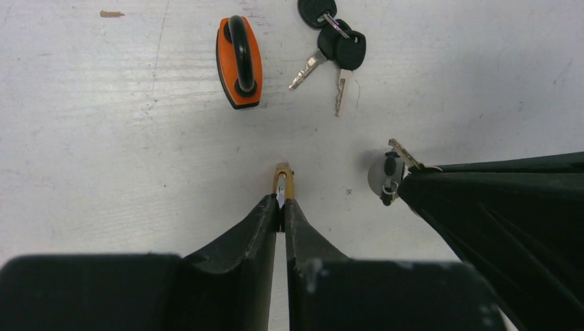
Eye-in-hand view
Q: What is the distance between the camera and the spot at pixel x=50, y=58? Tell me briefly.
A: Approximately 167 millimeters.
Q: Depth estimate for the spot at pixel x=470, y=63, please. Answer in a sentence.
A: It's about 219 millimeters away.
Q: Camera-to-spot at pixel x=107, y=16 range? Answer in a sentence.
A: I'd say 168 millimeters.
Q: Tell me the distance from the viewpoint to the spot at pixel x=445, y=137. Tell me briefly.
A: 227 millimeters.
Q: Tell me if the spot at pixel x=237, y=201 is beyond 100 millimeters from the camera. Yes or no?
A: yes
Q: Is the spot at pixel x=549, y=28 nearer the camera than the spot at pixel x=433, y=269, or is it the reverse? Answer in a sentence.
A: The spot at pixel x=433, y=269 is closest.
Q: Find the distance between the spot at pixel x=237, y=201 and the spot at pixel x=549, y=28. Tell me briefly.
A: Around 270 millimeters.
